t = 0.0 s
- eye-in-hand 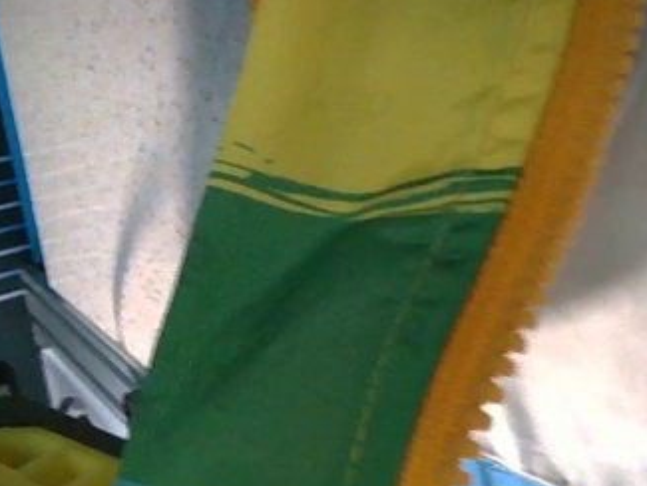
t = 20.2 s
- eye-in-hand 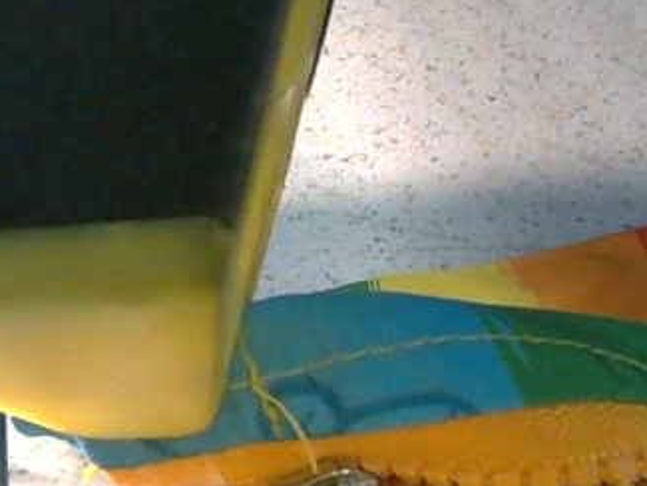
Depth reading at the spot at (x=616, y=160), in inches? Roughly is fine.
13
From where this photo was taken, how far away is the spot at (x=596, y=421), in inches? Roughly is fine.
3
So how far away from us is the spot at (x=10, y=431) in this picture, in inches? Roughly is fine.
11
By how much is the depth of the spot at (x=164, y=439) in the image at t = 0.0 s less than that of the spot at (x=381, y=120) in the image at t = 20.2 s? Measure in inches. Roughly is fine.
10
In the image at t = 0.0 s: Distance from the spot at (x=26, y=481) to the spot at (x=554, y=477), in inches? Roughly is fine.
5
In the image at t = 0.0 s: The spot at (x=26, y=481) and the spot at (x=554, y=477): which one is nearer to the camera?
spot at (x=26, y=481)
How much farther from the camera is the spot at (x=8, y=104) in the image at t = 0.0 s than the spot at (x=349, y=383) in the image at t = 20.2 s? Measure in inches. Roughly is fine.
19
